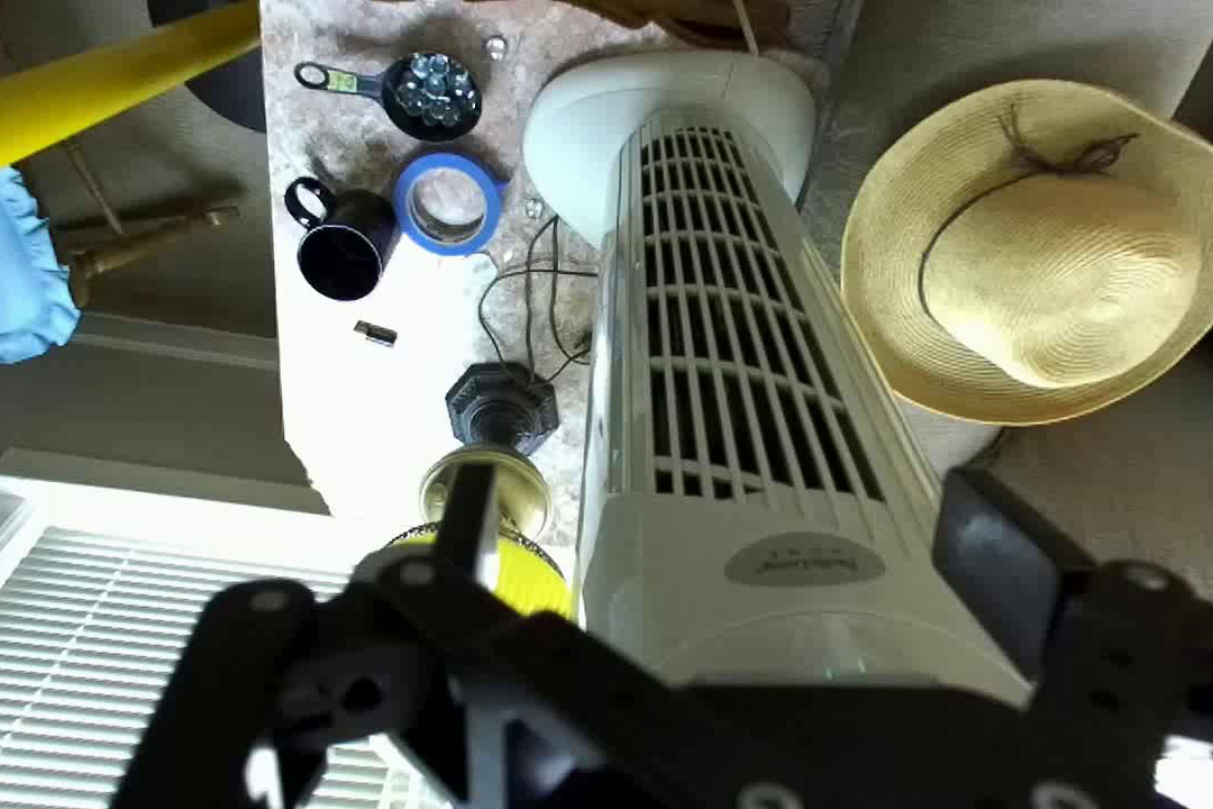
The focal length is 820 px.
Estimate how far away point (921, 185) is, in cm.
66.4
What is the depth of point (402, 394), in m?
0.927
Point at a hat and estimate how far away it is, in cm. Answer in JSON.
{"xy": [1049, 239], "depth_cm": 58.6}
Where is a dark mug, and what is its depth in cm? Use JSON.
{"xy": [345, 245], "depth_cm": 77.0}
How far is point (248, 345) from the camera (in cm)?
160.4
